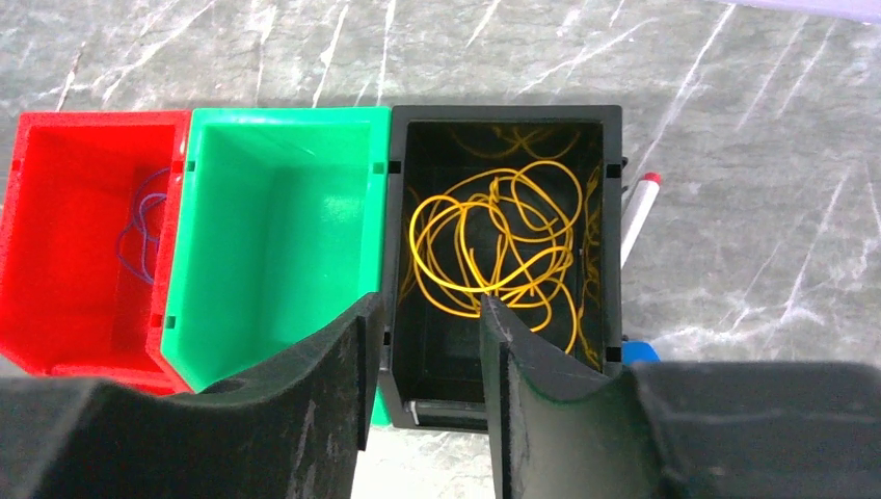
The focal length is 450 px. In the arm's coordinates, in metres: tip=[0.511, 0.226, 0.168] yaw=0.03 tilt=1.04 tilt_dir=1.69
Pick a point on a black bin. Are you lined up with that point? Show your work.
Black bin: pixel (451, 139)
Where the gripper would land if lowered vertically: (475, 313)
Offset right in the image ~ -0.007 m
Offset up in the image ~ 0.098 m
Image right, in the arm's axes = (cos(yaw), sin(yaw)) = (cos(0.03), sin(0.03)) = (1.000, 0.030)
Image up, in the arm's axes = (-sin(yaw), cos(yaw)) = (-0.030, 1.000)
Move = offset right * image right + offset up * image up = -0.007 * (1.000, 0.030) + 0.098 * (-0.030, 1.000) = (-0.010, 0.098) m
New position = tip + move = (0.511, 0.226) + (-0.010, 0.098) = (0.501, 0.324) m
Length of the move = sqrt((-0.010)**2 + 0.098**2) = 0.099 m
Lined up (within 0.02 m)? 0.099 >= 0.02, so no
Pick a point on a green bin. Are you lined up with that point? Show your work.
Green bin: pixel (283, 203)
Where the gripper would land if lowered vertically: (475, 313)
Offset right in the image ~ -0.140 m
Offset up in the image ~ 0.080 m
Image right, in the arm's axes = (cos(yaw), sin(yaw)) = (cos(0.03), sin(0.03)) = (1.000, 0.030)
Image up, in the arm's axes = (-sin(yaw), cos(yaw)) = (-0.030, 1.000)
Move = offset right * image right + offset up * image up = -0.140 * (1.000, 0.030) + 0.080 * (-0.030, 1.000) = (-0.142, 0.076) m
New position = tip + move = (0.511, 0.226) + (-0.142, 0.076) = (0.369, 0.302) m
Length of the move = sqrt((-0.142)**2 + 0.076**2) = 0.161 m
Lined up (within 0.02 m)? 0.161 >= 0.02, so no
